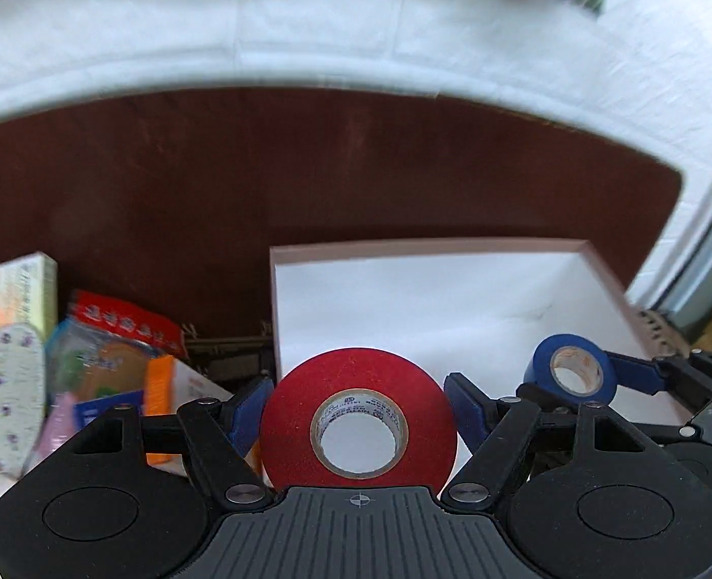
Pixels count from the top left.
Question: In this picture, how far from the camera is the open cardboard box located at (601,272)? Reply in plain English.
Answer: I'd estimate 30.9 cm.

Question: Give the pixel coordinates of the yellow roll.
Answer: This image doesn't seem to have a yellow roll in it.

Question: Work out which of the spot at pixel (128,56) and the red tape roll is closer to the camera. Reply in plain English.
Answer: The red tape roll is nearer.

